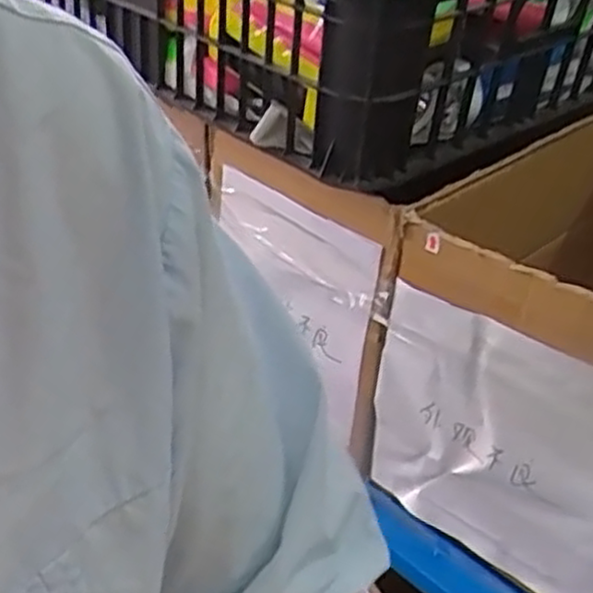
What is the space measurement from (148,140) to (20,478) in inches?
3.78

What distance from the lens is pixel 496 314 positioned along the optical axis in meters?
0.484

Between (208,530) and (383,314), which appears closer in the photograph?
(208,530)

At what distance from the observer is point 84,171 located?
0.186 m

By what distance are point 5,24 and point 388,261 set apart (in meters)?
0.382

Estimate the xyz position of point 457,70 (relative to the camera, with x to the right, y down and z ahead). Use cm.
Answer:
(11.5, -16.2, 56.1)

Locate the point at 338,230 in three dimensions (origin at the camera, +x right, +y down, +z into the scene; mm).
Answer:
(31, -49, 563)

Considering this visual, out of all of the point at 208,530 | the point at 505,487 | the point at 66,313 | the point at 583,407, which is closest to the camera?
the point at 66,313

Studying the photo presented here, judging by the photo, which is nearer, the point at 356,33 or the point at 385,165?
the point at 356,33

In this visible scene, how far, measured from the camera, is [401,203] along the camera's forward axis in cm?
52.2

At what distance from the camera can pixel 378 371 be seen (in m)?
0.594

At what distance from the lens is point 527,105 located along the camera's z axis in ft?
2.147

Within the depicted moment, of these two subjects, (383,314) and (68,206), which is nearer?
(68,206)

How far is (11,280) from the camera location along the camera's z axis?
171 mm

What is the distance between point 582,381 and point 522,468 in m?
0.086

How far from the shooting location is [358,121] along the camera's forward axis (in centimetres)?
50.6

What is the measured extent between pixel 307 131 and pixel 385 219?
93 millimetres

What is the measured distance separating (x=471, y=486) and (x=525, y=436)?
0.254ft

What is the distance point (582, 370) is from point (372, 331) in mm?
166

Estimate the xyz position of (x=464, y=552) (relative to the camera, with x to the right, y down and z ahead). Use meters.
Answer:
(0.135, 0.208, 0.587)

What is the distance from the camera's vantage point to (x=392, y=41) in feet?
1.685

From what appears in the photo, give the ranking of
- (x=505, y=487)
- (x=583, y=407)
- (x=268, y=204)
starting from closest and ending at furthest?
(x=583, y=407) → (x=505, y=487) → (x=268, y=204)

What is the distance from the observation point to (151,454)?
0.202 m
